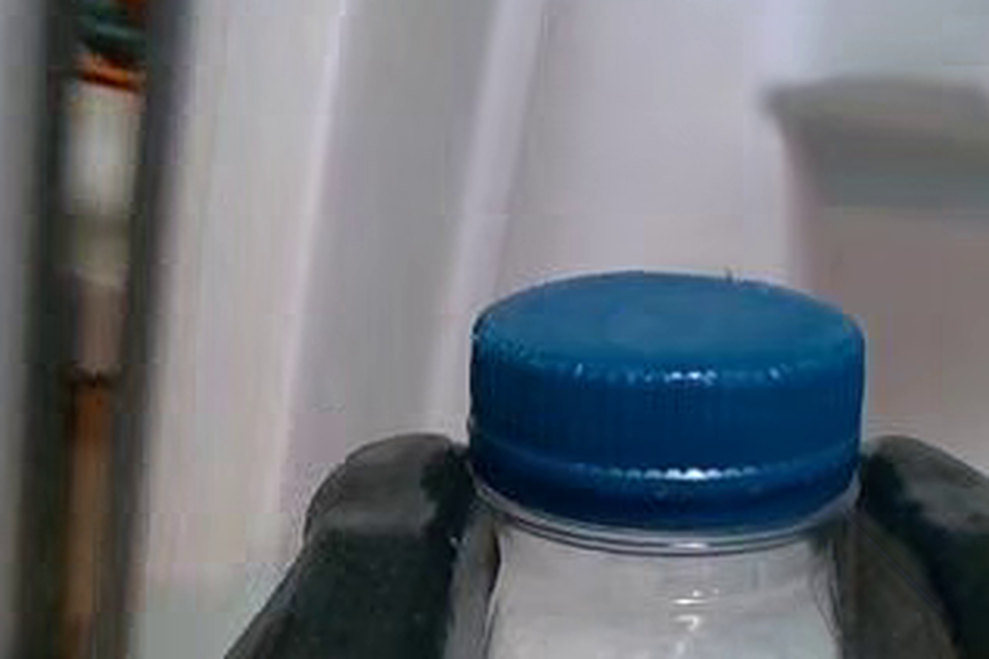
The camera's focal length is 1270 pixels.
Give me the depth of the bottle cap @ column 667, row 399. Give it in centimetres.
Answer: I'd say 8.0 cm.
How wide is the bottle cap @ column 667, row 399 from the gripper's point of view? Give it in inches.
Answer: I'd say 1.1 in.
